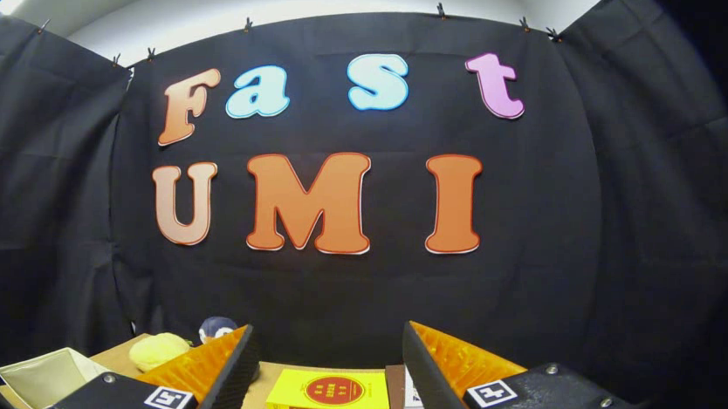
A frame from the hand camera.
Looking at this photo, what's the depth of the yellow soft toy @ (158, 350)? 458 mm.
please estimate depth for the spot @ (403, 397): 462 mm.
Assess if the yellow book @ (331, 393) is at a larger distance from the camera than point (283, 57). No.
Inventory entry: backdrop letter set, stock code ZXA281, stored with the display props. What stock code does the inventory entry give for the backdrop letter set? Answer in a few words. Stock code ZXA281
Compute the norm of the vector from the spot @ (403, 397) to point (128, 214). 1174 mm.
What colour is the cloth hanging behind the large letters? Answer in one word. Black
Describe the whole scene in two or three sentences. Large, colourful cut-out letters spelling "Fast UMI" are fixed to a dark cloth backdrop held up by clips. Below it are a yellow item with a red oval, a pale open box and some soft toys. Two gripper fingers with orange parts and square markers reach in from the bottom of the view.
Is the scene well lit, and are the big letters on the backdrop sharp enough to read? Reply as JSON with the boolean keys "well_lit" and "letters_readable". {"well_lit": true, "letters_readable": true}
